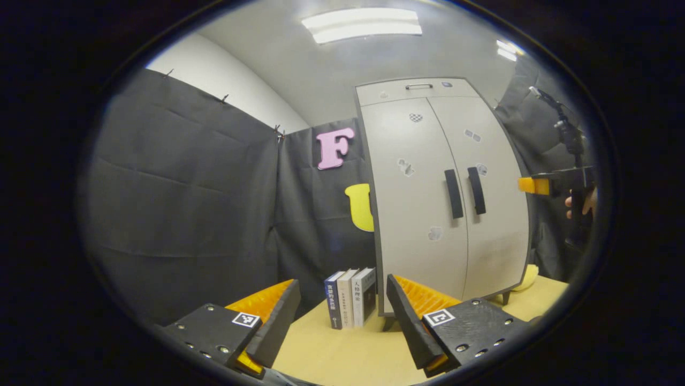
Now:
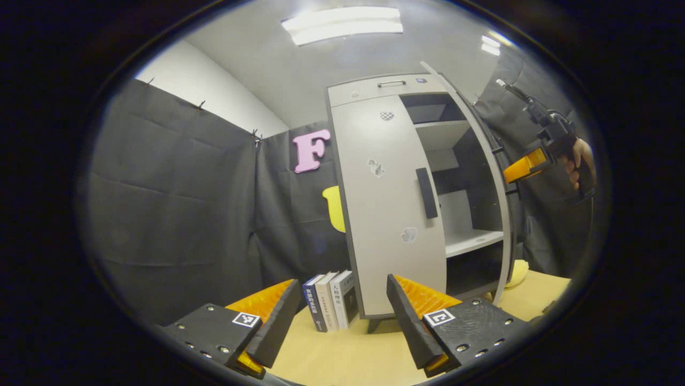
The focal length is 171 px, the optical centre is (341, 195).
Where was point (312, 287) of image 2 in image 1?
[334, 283]
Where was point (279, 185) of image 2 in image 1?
[301, 181]
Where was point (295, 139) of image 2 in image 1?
[319, 136]
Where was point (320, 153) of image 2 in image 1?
[343, 151]
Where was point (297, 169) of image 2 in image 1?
[320, 166]
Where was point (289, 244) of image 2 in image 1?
[309, 240]
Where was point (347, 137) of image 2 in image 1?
[377, 136]
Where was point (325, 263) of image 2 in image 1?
[342, 260]
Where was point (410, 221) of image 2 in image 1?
[436, 220]
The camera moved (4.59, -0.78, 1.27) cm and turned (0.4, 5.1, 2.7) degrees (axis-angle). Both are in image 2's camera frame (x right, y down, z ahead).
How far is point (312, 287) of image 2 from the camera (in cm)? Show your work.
In image 1: (334, 283)
Lens distortion: too large to triangulate
Depth by eye ≈ 54.3 cm
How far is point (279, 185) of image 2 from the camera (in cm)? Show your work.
In image 1: (301, 181)
Lens distortion: small
Corrected for the turn = (301, 181) rotated by (-0.4, -5.1, -2.7) degrees = (284, 184)
Disparity in x = 284 − 279 = 5 px, too small to triangulate
Depth by eye ≈ 113.5 cm
